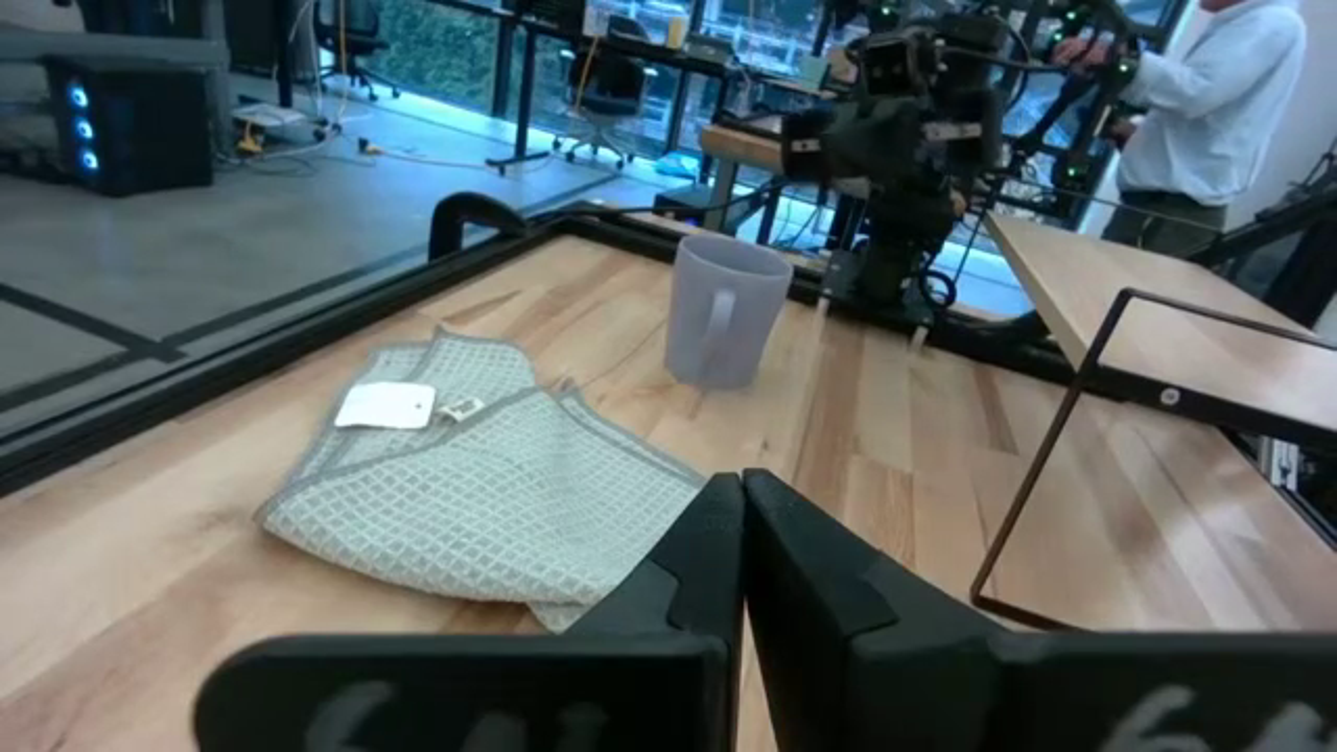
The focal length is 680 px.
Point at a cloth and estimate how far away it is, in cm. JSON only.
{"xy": [512, 504], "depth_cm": 31.9}
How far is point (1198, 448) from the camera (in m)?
0.633
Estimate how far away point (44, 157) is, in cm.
295.8
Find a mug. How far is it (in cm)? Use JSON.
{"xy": [732, 274], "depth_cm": 47.3}
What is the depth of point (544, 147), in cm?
495.0
